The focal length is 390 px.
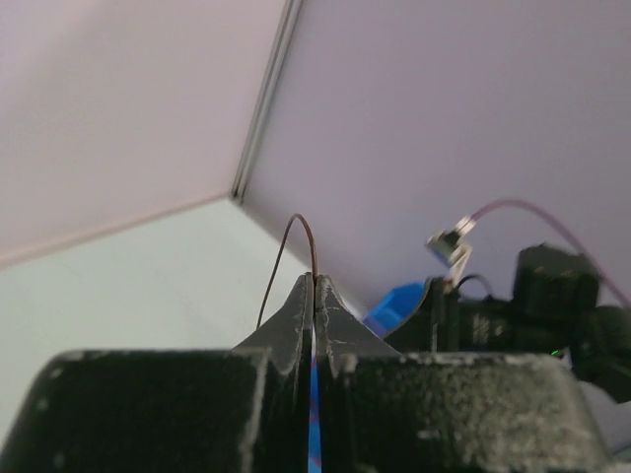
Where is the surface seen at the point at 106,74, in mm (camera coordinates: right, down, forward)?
(-336, -262, 605)

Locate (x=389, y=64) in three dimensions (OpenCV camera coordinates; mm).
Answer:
(139, -342, 749)

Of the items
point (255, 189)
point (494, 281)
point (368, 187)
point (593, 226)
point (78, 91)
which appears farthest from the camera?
point (255, 189)

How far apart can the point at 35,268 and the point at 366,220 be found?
25.77 inches

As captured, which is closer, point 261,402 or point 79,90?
point 261,402

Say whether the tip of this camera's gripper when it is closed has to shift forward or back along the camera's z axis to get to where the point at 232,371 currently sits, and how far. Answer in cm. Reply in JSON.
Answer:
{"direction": "back", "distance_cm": 11.6}

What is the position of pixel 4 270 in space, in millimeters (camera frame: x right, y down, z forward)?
(-534, 53, 647)

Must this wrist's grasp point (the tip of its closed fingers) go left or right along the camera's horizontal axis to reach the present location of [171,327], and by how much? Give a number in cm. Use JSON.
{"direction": "left", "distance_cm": 26.0}

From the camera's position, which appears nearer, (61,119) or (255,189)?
(61,119)

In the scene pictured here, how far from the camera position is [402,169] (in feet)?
2.639

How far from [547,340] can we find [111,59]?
0.708 meters

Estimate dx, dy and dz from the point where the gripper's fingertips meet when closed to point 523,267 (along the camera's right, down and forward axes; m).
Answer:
(0.201, 0.010, 0.225)

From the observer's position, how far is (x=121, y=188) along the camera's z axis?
77.1cm

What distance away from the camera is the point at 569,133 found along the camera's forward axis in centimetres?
62.2

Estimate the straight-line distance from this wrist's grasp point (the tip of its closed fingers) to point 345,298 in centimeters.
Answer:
80.8

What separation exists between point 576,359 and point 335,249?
0.644m

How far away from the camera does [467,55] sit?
66.9 centimetres

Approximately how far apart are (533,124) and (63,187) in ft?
2.687

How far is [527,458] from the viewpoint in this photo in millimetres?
29

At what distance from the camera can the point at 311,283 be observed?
0.138m

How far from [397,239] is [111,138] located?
0.604 meters

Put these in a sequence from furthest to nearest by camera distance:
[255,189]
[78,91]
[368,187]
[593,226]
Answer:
[255,189]
[368,187]
[593,226]
[78,91]

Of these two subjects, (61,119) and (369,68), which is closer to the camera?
(61,119)

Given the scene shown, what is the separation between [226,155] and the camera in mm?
961

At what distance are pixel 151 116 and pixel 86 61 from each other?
0.515ft

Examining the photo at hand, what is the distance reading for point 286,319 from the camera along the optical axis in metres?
0.100

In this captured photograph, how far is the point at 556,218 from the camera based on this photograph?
2.207ft
